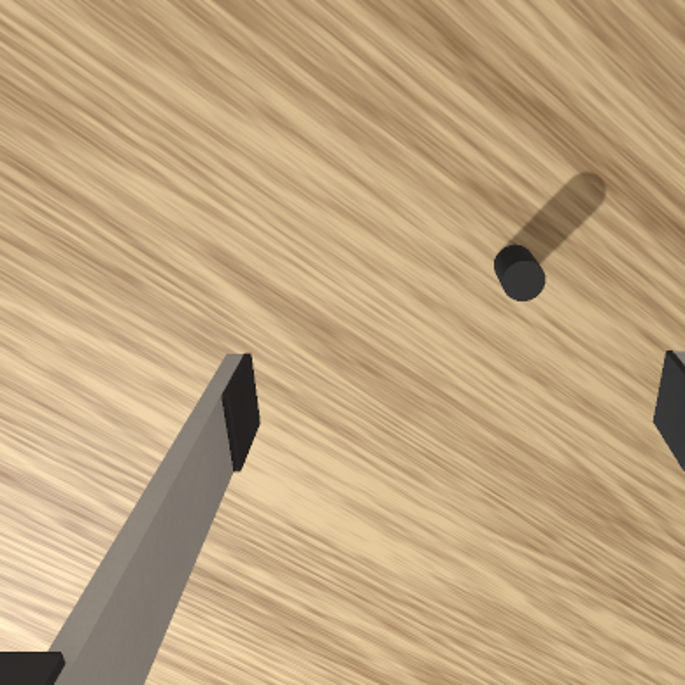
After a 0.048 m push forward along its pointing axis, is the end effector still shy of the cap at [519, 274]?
Yes.
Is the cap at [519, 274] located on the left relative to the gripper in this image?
No.
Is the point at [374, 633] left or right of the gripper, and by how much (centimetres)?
Left by 3.2 cm.
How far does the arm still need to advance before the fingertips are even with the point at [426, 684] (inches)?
3.6 in.
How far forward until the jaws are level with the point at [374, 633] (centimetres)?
9.1 cm.
